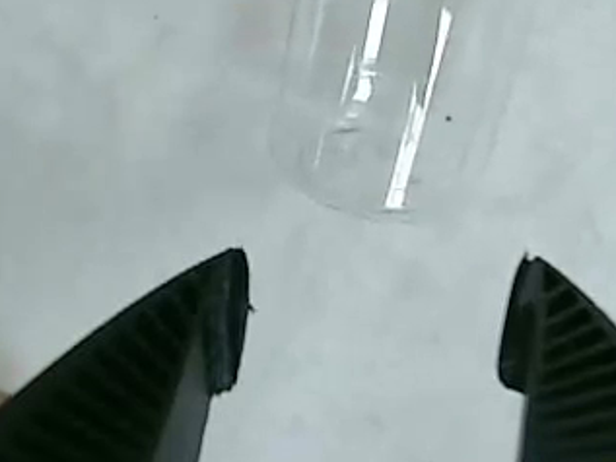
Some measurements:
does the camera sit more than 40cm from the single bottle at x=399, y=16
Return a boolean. False
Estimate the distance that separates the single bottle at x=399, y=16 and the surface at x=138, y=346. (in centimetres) Around 9.6cm.
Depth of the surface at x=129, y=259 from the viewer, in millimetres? Around 212mm.
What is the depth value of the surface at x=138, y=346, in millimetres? Around 114mm.
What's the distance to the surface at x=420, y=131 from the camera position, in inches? Around 7.5in.
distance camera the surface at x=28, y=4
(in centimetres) Around 18.2cm.
